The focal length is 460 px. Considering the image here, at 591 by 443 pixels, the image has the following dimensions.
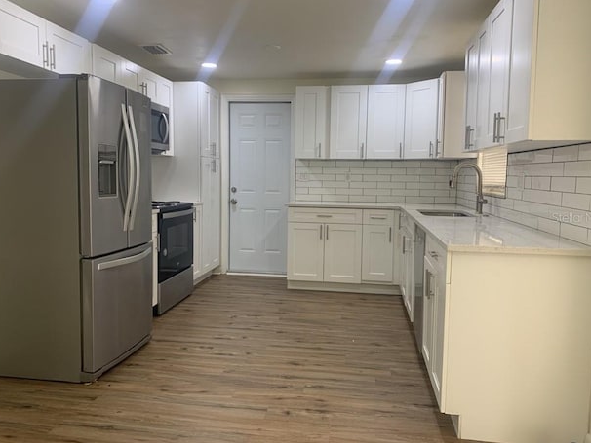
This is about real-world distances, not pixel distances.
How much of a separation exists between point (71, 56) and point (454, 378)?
3.10m

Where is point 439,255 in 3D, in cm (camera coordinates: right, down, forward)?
(73, 17, 231)

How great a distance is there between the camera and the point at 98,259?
2624 millimetres

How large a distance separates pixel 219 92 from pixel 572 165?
4.09m

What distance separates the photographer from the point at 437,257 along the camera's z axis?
2.37 m

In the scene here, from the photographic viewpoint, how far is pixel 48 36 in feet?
9.47

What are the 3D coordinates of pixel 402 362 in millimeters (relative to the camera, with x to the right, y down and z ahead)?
(704, 932, 3014)

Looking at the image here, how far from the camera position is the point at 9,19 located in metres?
2.57

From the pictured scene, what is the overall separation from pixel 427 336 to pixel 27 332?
2.31m

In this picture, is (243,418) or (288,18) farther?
(288,18)

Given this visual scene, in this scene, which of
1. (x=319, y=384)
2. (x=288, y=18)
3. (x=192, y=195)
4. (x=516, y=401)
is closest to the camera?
(x=516, y=401)

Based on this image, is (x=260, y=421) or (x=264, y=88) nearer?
(x=260, y=421)

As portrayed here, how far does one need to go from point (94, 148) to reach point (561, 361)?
2.59 m

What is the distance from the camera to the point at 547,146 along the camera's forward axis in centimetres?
245

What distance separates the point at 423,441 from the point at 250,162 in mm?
4041

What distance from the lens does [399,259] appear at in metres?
4.63

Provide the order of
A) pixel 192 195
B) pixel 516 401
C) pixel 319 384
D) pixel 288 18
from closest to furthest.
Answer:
pixel 516 401 < pixel 319 384 < pixel 288 18 < pixel 192 195

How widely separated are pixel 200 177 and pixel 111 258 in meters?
2.13

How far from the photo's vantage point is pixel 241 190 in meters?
5.62

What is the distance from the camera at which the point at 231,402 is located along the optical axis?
2462 millimetres

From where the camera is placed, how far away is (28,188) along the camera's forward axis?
258cm

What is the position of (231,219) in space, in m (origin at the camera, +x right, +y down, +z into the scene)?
(-0.79, -0.02, 5.66)
